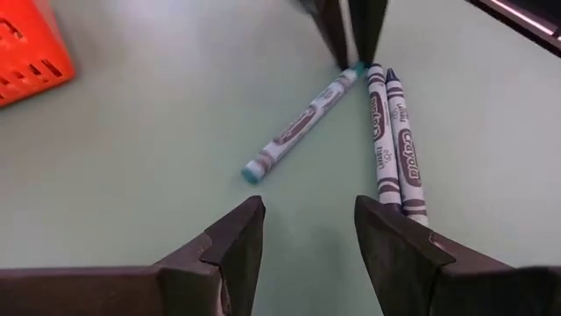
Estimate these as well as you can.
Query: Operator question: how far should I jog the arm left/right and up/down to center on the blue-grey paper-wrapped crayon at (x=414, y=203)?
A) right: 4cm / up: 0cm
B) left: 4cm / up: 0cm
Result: A) right: 4cm / up: 0cm
